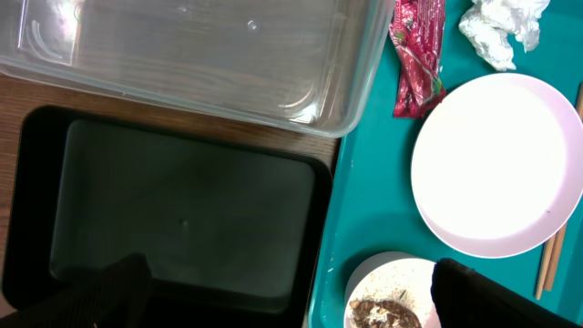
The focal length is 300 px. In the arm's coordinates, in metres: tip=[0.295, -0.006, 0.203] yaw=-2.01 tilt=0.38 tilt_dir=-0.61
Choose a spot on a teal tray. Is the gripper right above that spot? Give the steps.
Teal tray: pixel (375, 224)
Going straight down, the gripper lands at: (276, 181)
Offset right in the picture ≈ 0.105 m
Offset up in the picture ≈ -0.046 m
Picture right, in the arm's axes = (cos(yaw), sin(yaw)) = (cos(-2.01), sin(-2.01)) = (-0.425, -0.905)
Picture up, in the arm's axes = (-sin(yaw), cos(yaw)) = (0.905, -0.425)
Move = offset right × picture right + offset up × picture up = 0.105 × (-0.425, -0.905) + (-0.046) × (0.905, -0.425) = (-0.086, -0.075) m
Target = tip + move = (0.295, -0.006) + (-0.086, -0.075) = (0.209, -0.081) m
Length of the move = √((-0.086)² + (-0.075)²) = 0.114 m
Lined up (within 0.02 m)? 0.114 ≥ 0.02, so no
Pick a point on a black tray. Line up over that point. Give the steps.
Black tray: pixel (207, 204)
Going straight down, the gripper lands at: (276, 181)
Offset right in the picture ≈ -0.071 m
Offset up in the picture ≈ -0.025 m
Picture right, in the arm's axes = (cos(yaw), sin(yaw)) = (cos(-2.01), sin(-2.01)) = (-0.425, -0.905)
Picture up, in the arm's axes = (-sin(yaw), cos(yaw)) = (0.905, -0.425)
Move = offset right × picture right + offset up × picture up = -0.071 × (-0.425, -0.905) + (-0.025) × (0.905, -0.425) = (0.008, 0.075) m
Target = tip + move = (0.295, -0.006) + (0.008, 0.075) = (0.303, 0.069) m
Length of the move = √(0.008² + 0.075²) = 0.075 m
Lined up before the move (within 0.02 m)? 0.075 ≥ 0.02, so no
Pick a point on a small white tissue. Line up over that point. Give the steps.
Small white tissue: pixel (496, 17)
Going straight down, the gripper lands at: (276, 181)
Offset right in the picture ≈ 0.200 m
Offset up in the picture ≈ 0.157 m
Picture right, in the arm's axes = (cos(yaw), sin(yaw)) = (cos(-2.01), sin(-2.01)) = (-0.425, -0.905)
Picture up, in the arm's axes = (-sin(yaw), cos(yaw)) = (0.905, -0.425)
Move = offset right × picture right + offset up × picture up = 0.200 × (-0.425, -0.905) + 0.157 × (0.905, -0.425) = (0.057, -0.248) m
Target = tip + move = (0.295, -0.006) + (0.057, -0.248) = (0.352, -0.254) m
Length of the move = √(0.057² + (-0.248)²) = 0.254 m
Lined up before the move (within 0.02 m)? 0.254 ≥ 0.02, so no
